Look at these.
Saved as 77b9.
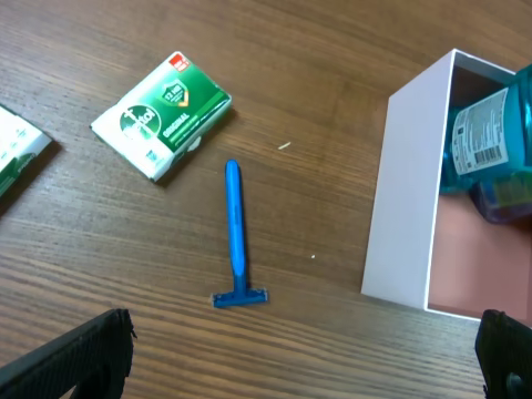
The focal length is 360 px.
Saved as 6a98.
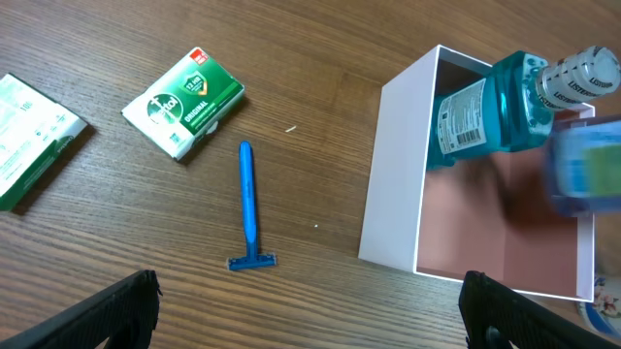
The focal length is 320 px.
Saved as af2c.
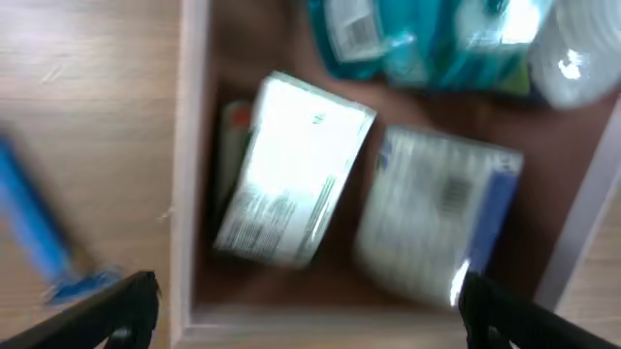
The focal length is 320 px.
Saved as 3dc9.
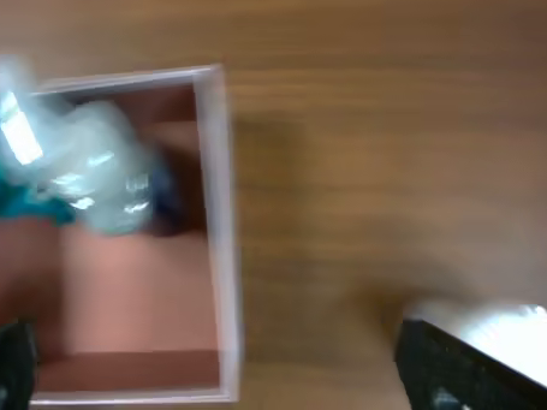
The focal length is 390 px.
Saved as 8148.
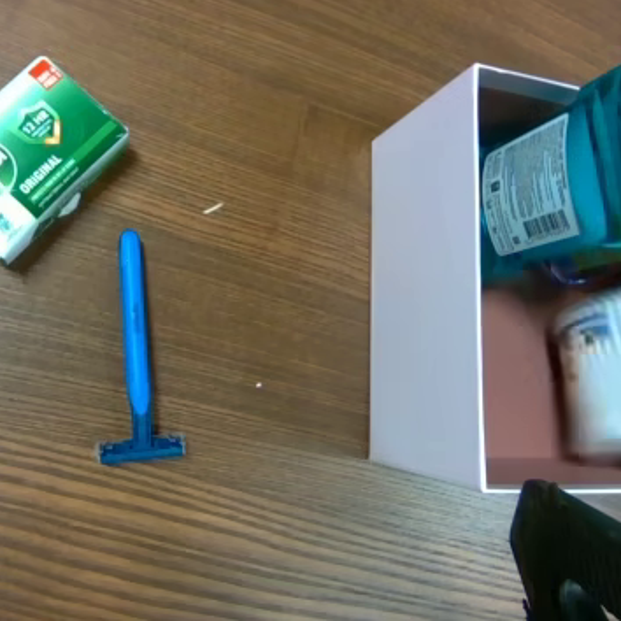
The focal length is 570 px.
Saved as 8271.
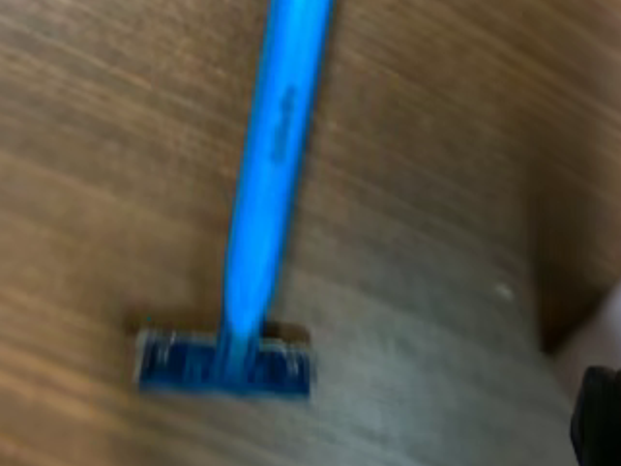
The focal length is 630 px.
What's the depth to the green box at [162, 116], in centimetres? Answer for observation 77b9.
25.9
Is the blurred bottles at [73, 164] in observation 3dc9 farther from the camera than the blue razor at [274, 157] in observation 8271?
Yes
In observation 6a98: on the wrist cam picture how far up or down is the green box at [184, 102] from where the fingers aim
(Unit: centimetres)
up 1.2
